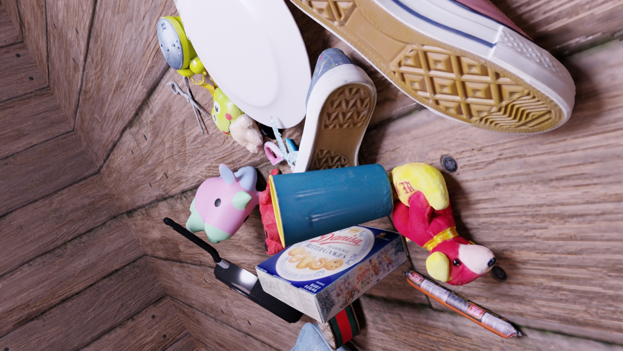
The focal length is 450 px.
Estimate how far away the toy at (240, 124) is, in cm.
71.8
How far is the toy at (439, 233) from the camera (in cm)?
46.1
